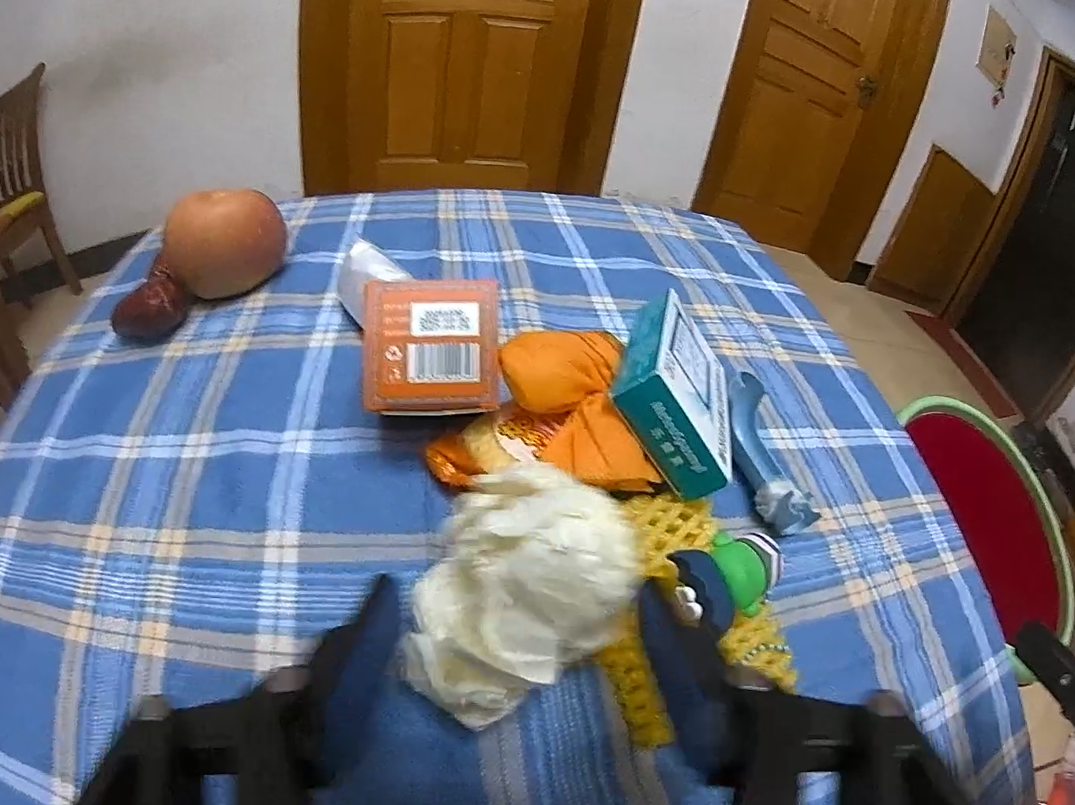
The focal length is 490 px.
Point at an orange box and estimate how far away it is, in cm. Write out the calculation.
Location: (430, 335)
Edge pixels: (363, 347), (497, 347)
Size in pixels = 497 - 363 = 134 px
Actual size ≈ 4.2 cm
Depth = focal length * actual size / size in pixels = 490 * 4.2 / 134 = 15.4 cm
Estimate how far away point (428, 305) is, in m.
0.146
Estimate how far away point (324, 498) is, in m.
0.161
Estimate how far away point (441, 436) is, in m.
0.170
